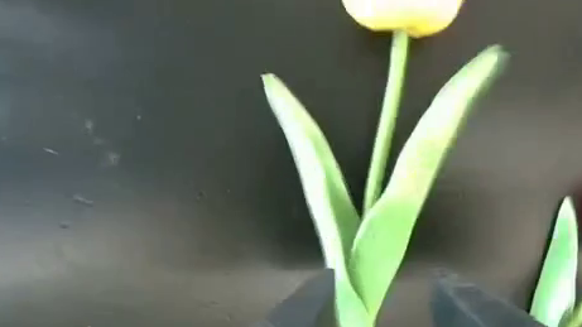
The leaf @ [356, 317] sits 0.127 m from the camera.
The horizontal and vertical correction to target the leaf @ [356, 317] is 0.010 m left and 0.017 m down.
